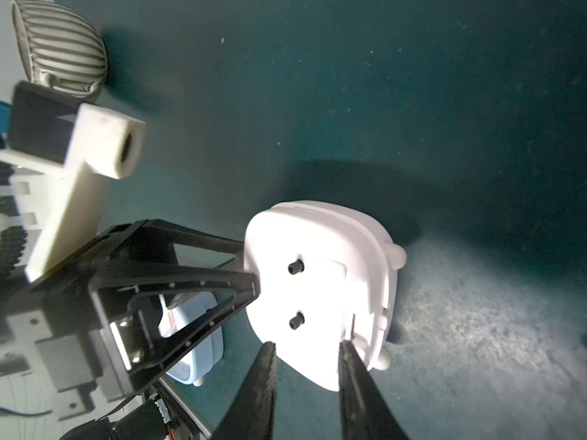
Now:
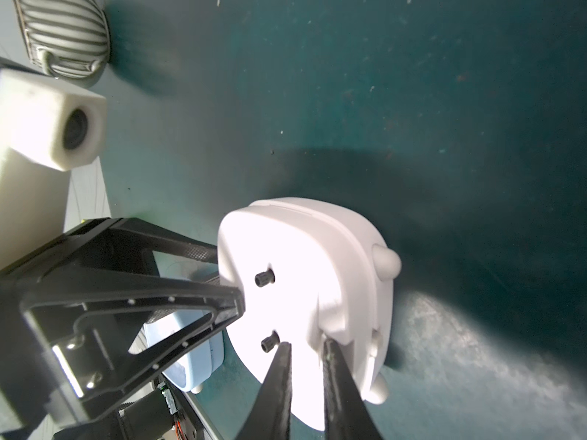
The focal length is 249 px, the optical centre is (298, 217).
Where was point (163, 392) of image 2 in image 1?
[156, 402]
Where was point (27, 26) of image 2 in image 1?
[32, 51]
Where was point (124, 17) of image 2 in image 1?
[127, 46]
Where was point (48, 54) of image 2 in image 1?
[50, 76]
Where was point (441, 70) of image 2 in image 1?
[394, 100]
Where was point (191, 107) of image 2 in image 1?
[195, 124]
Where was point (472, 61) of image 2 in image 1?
[412, 94]
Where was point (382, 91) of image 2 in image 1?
[355, 113]
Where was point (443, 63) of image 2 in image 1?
[395, 95]
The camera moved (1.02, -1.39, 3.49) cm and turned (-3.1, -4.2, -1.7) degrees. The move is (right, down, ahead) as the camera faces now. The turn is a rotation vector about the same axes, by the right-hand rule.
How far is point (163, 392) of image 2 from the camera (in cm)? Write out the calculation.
Same point in image 1: (156, 402)
Lens distortion: small, but non-square pixels can throw off triangulation
Estimated depth ≈ 40.9 cm
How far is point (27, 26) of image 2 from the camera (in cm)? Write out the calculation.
Same point in image 1: (32, 51)
Lens distortion: small, but non-square pixels can throw off triangulation
Estimated depth ≈ 26.4 cm
